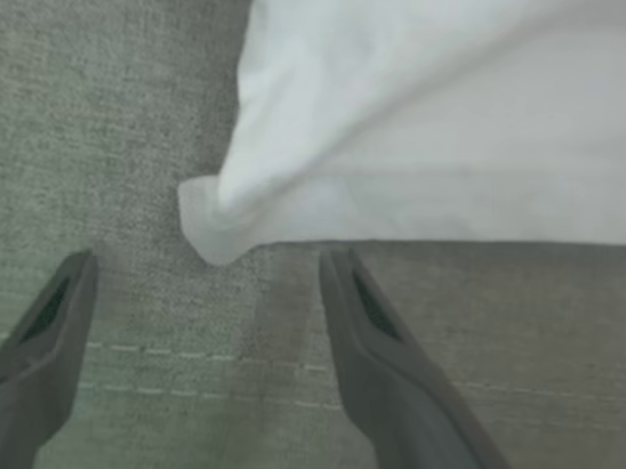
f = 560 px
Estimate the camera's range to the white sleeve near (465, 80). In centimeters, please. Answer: 12.8 cm
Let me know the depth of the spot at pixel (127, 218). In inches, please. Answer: 4.0 in
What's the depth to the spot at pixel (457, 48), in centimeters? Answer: 12.0 cm
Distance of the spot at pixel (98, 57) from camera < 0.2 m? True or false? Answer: true
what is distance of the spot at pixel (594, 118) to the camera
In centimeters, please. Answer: 14.3 cm
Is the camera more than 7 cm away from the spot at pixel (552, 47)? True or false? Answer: true
